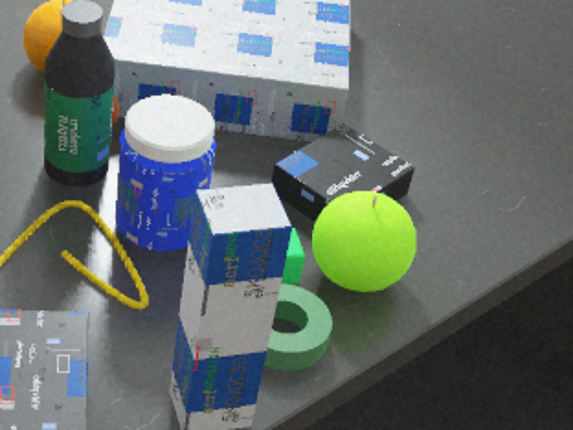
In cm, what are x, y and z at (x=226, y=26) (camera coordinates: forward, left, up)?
(104.2, 5.2, 16.2)

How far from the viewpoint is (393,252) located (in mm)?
867

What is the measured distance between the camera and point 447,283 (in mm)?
929

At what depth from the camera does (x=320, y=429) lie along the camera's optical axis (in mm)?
1749

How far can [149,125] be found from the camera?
854mm

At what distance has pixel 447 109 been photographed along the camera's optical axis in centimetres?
109.6

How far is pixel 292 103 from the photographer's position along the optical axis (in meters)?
1.01

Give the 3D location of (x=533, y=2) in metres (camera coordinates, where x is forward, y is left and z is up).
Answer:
(1.252, -0.243, 0.211)

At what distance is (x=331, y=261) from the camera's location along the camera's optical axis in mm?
874

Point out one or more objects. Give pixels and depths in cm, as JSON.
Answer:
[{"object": "box", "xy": [11, 407], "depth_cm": 74.6}, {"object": "bottle", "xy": [78, 98], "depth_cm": 89.1}]

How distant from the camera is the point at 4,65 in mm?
1056
